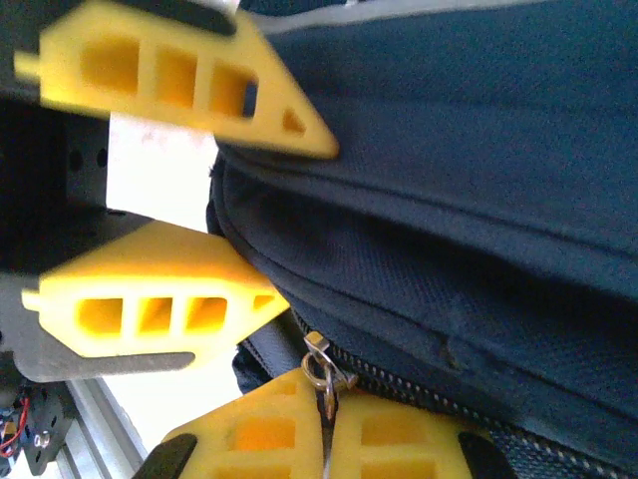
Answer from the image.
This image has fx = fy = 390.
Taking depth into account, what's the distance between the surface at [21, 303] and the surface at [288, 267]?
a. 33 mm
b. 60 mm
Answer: b. 60 mm
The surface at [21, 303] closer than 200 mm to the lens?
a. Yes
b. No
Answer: a. Yes
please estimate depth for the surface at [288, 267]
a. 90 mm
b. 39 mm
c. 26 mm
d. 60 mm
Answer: a. 90 mm
